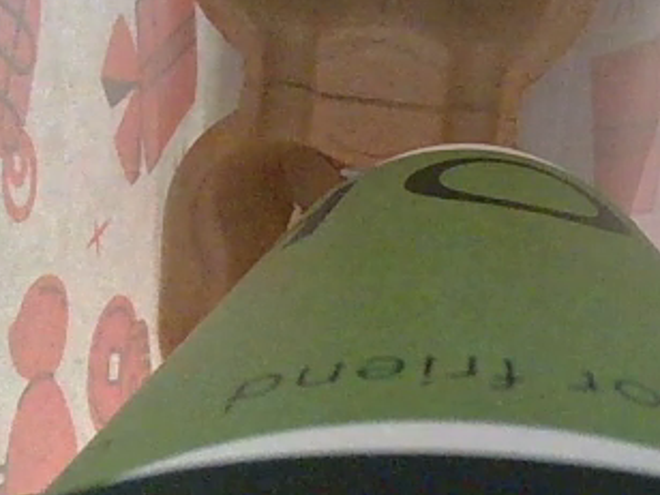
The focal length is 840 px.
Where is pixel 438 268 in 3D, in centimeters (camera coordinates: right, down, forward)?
(1.0, 0.2, 7.5)

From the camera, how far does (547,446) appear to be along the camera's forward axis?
53 millimetres

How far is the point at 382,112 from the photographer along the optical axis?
0.219 metres

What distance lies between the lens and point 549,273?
75mm

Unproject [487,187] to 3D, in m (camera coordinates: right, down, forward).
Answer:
(0.018, -0.007, 0.096)

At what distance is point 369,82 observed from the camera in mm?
217

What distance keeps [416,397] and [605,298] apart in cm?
2.4

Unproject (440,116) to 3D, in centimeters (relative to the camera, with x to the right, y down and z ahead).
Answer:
(2.9, -3.4, 21.7)

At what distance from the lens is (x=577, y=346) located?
0.209ft

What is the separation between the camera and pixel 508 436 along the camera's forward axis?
0.175 feet

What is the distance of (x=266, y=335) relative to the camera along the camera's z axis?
0.070 meters

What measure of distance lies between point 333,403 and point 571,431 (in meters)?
0.016

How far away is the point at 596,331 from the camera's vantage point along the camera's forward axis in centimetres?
6.6

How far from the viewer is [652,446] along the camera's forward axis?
0.176 ft
